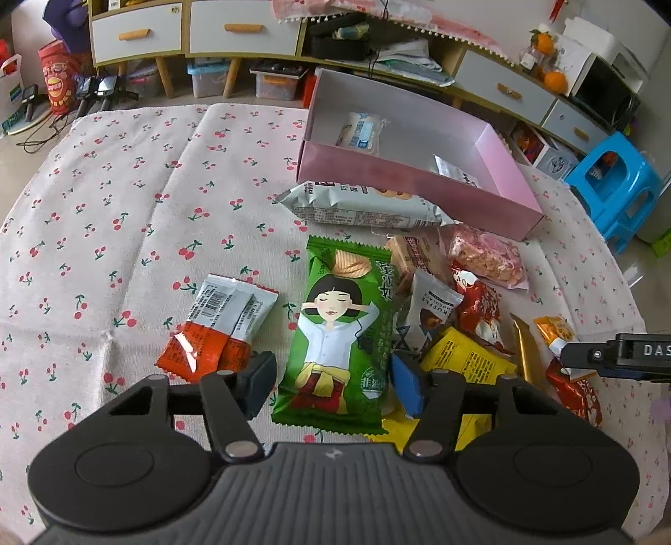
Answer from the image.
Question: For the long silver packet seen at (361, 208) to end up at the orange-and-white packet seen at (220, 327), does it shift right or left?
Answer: left

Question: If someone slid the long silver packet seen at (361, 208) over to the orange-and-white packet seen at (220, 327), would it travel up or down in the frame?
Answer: down

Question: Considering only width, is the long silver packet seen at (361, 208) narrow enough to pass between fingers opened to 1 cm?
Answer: no

